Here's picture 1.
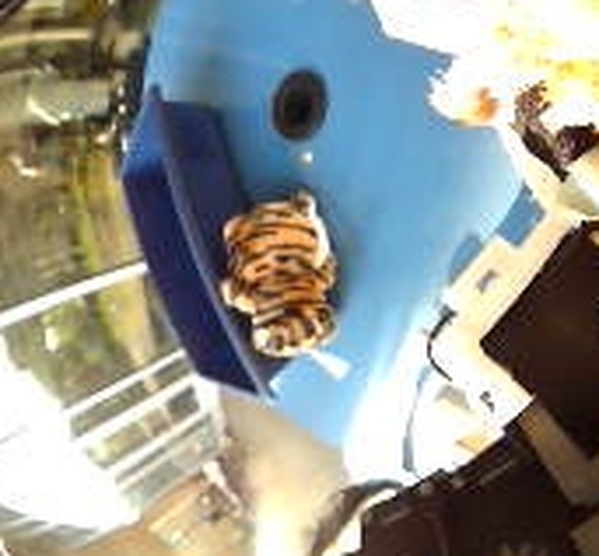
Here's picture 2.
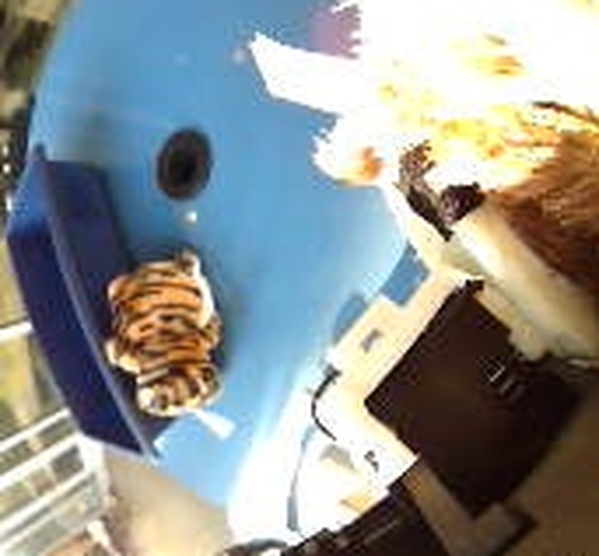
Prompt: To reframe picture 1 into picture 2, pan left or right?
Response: right

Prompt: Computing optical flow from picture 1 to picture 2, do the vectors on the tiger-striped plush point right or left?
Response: left

